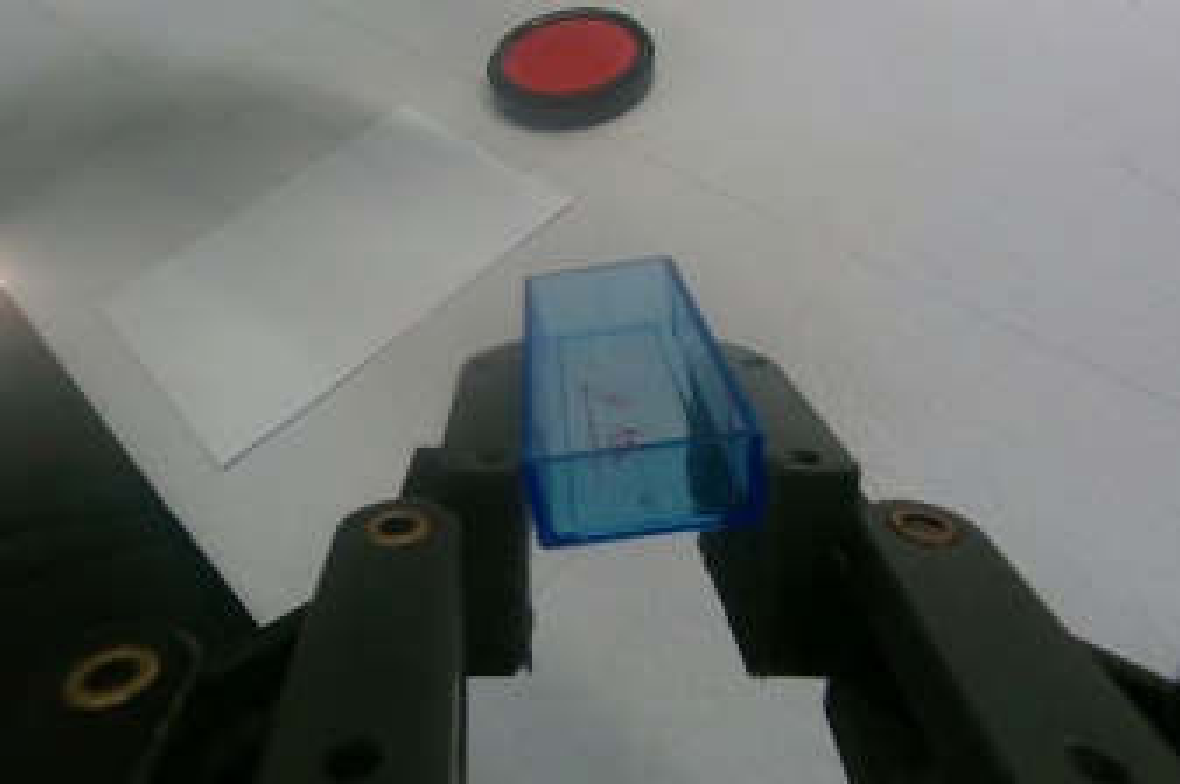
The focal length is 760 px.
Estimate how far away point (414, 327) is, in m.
0.25
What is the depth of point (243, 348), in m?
0.26
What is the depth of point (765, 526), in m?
0.07
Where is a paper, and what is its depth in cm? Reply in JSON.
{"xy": [292, 295], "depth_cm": 27.0}
